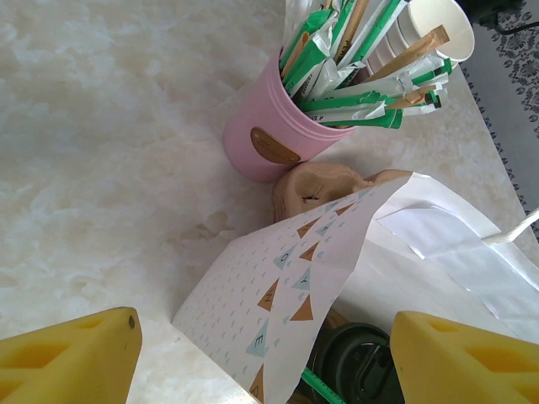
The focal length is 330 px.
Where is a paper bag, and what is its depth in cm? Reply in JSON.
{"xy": [286, 294], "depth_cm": 14.2}
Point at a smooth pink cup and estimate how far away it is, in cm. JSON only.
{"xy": [269, 143], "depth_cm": 32.9}
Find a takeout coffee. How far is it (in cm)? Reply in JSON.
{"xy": [357, 362], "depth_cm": 27.3}
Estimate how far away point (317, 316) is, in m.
0.117
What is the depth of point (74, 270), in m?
0.317
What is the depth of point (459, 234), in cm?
17.1
